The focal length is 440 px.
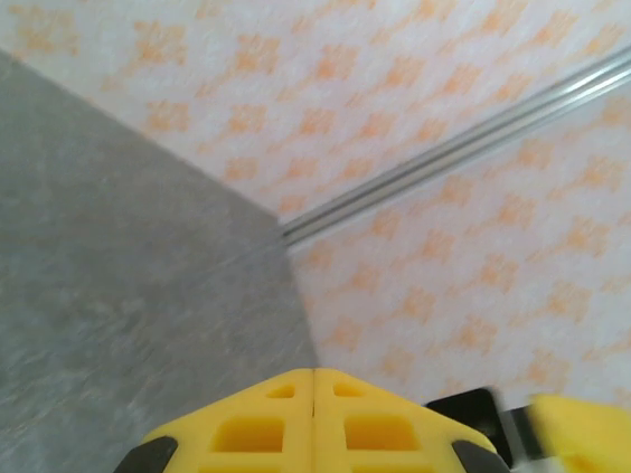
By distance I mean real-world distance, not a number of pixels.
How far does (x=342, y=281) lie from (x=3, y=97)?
52.6cm

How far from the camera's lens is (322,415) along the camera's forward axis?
0.071 m

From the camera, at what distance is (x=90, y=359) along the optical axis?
0.312 m

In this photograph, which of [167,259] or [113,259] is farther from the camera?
[167,259]

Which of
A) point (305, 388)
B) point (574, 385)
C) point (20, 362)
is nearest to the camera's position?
point (305, 388)

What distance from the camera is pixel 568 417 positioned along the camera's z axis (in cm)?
12.1

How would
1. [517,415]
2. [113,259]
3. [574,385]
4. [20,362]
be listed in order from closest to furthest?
[517,415], [20,362], [113,259], [574,385]

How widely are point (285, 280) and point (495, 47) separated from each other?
42.4cm

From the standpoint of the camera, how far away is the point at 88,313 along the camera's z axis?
12.92 inches

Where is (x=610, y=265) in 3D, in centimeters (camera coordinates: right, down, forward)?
(38.4, 3.8, 57.6)

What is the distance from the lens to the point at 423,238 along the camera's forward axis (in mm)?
695

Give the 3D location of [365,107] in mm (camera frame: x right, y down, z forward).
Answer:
(65, -169, 575)

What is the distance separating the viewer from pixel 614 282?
1.867 feet

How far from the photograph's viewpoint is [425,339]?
65.2 cm

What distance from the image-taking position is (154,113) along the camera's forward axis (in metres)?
0.480

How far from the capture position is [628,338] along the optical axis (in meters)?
0.547

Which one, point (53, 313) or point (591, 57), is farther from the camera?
point (591, 57)

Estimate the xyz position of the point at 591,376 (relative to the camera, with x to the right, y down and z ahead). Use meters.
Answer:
(0.344, 0.174, 0.553)

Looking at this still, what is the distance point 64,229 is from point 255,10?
0.855ft

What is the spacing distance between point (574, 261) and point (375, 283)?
28.1cm

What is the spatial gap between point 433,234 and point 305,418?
0.648 m

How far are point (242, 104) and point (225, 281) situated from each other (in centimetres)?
20.8

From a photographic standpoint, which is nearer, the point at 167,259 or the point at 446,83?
the point at 167,259
